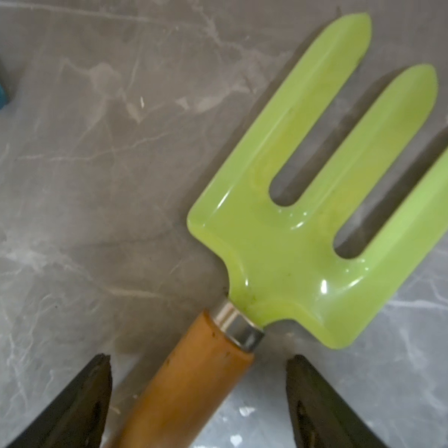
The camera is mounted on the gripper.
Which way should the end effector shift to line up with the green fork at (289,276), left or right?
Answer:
right
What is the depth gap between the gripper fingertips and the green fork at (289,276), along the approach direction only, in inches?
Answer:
0.4
